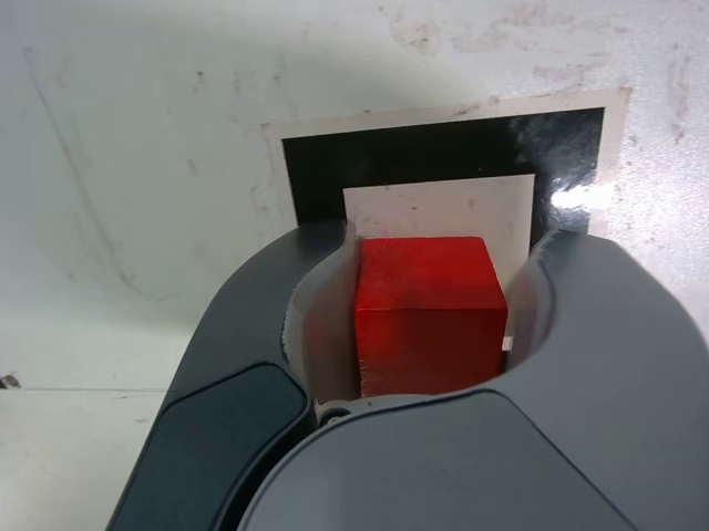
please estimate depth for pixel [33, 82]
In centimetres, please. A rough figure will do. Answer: 14cm
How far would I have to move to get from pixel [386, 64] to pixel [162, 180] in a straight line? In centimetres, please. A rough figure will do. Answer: 9cm
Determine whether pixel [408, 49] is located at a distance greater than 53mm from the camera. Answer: yes
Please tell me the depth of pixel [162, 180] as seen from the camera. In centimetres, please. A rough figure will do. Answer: 15cm
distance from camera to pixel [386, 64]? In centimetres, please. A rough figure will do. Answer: 13cm
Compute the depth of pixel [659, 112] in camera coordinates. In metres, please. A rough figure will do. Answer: 0.12m
